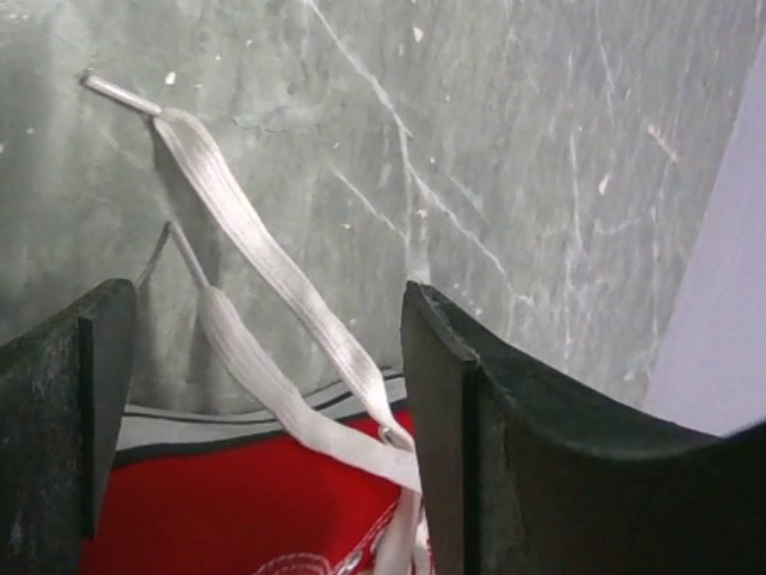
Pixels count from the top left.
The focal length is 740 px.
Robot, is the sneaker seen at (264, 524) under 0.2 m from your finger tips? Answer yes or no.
yes
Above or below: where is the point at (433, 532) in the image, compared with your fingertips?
below
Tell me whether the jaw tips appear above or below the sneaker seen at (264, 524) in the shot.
above
